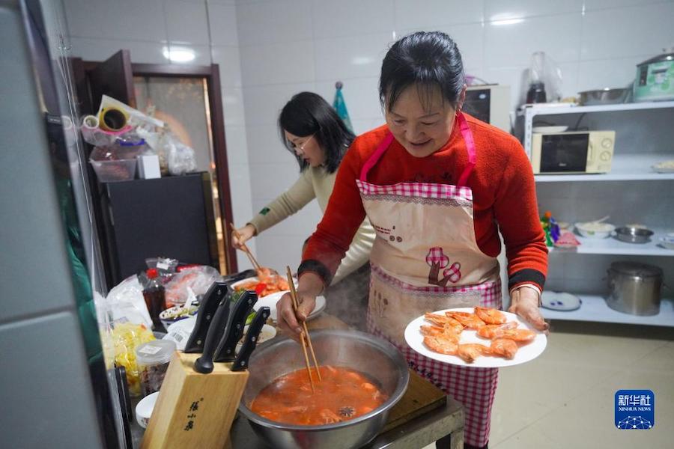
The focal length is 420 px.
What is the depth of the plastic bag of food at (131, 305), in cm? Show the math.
Edges: (135, 274), (135, 324)
Actual span: about 14.5 cm
Apparent span = 324 - 274 = 50 px
Distance from the camera = focal length * actual span / apparent span = 420 * 14.5 / 50 = 121.8 cm
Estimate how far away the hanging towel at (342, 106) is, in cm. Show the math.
Edges: (339, 81), (350, 130)
Actual span: about 32.6 cm
Apparent span = sqrt((350 - 339)^2 + (130 - 81)^2) = 50 px
Distance from the camera = focal length * actual span / apparent span = 420 * 32.6 / 50 = 273.8 cm
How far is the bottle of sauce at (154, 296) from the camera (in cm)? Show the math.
Edges: (152, 268), (157, 331)
Actual span: about 20.2 cm
Apparent span = sqrt((157 - 152)^2 + (331 - 268)^2) = 63 px
Distance from the camera = focal length * actual span / apparent span = 420 * 20.2 / 63 = 134.7 cm
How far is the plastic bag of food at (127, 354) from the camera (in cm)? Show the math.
Edges: (148, 327), (130, 393)
Actual span: about 15.4 cm
Apparent span = sqrt((148 - 130)^2 + (393 - 327)^2) = 68 px
Distance from the camera = focal length * actual span / apparent span = 420 * 15.4 / 68 = 95.1 cm
